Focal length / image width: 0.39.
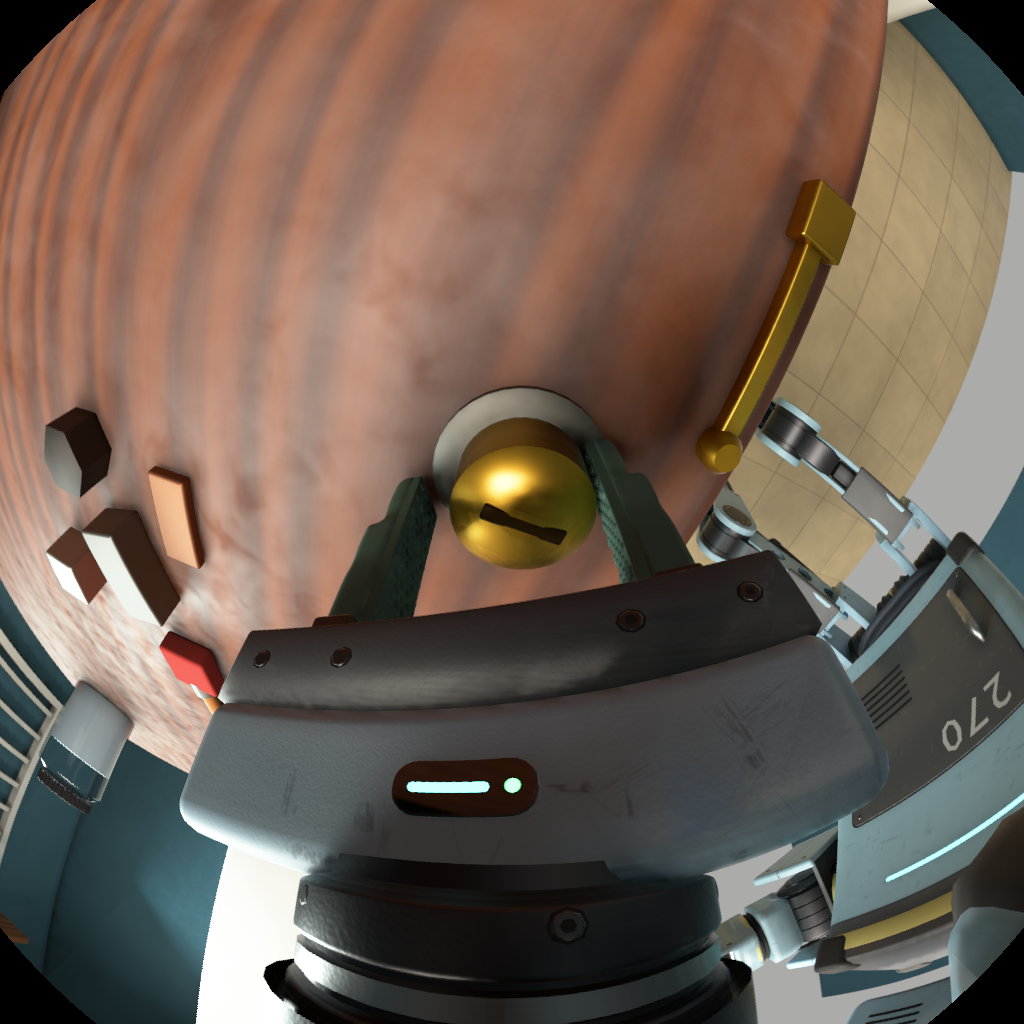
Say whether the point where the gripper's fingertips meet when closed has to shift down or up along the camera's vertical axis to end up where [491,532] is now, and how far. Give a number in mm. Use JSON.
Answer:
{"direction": "down", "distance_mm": 19}

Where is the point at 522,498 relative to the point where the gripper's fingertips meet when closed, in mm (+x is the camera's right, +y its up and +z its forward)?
(5, -8, -35)

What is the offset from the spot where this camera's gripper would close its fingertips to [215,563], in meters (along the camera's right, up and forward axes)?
(-0.169, -0.042, 0.032)

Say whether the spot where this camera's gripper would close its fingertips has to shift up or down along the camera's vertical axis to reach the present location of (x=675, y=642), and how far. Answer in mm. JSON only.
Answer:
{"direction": "down", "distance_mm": 31}

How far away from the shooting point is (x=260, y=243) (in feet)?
0.330

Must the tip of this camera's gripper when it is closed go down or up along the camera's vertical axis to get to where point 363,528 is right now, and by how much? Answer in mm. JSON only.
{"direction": "down", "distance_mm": 19}

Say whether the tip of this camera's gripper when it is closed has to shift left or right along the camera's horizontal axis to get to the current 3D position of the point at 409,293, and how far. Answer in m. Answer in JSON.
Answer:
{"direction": "left", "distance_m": 0.032}

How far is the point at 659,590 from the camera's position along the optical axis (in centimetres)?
6.2

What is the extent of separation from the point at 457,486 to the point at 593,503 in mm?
43

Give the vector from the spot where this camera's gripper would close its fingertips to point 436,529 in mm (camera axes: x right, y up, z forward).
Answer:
(-31, -20, 18)

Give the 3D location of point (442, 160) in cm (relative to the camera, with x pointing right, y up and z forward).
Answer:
(-2.2, 11.3, 9.1)

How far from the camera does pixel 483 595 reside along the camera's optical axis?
0.192 metres

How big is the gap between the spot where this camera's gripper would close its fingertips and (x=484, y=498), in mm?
35

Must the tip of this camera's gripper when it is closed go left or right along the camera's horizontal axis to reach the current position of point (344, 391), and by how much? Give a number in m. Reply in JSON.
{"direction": "left", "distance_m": 0.061}

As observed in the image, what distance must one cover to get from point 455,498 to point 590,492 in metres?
0.042

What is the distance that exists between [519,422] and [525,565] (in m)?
0.048

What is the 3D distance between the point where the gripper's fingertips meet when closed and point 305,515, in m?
0.095

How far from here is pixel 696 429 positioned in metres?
0.144

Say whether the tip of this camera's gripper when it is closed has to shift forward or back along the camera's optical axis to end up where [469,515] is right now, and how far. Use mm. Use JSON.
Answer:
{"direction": "back", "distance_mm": 30}

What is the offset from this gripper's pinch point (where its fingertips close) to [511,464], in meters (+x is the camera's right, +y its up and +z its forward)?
(0.002, 0.002, -0.037)
